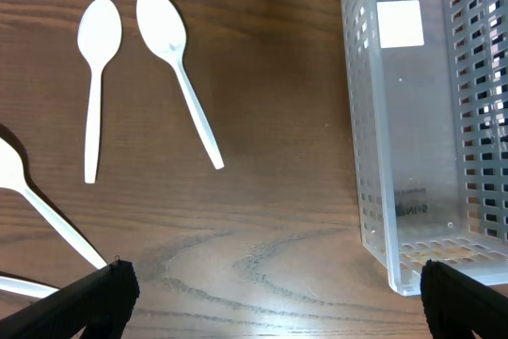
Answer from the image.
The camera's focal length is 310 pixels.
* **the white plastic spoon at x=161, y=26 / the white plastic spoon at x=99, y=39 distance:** 2.3 inches
